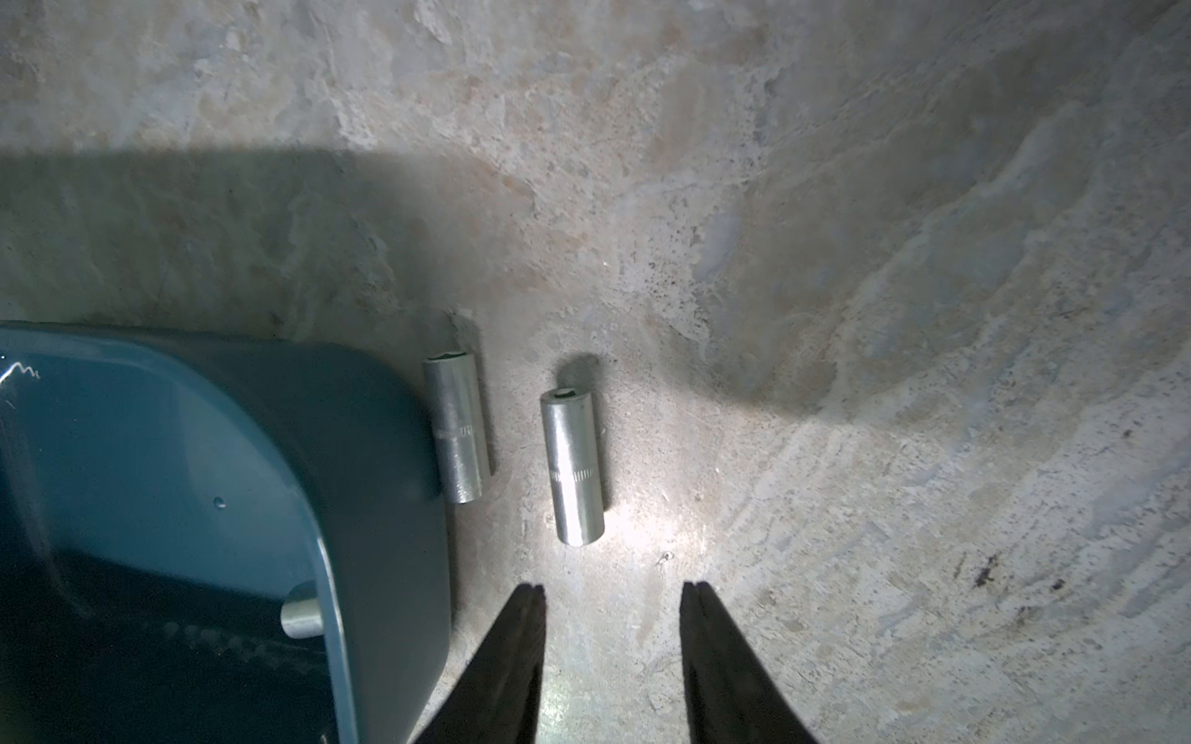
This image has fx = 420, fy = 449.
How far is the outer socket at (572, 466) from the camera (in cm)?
13.7
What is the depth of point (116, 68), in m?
0.145
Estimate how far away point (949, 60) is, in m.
0.106
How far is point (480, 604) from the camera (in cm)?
16.7
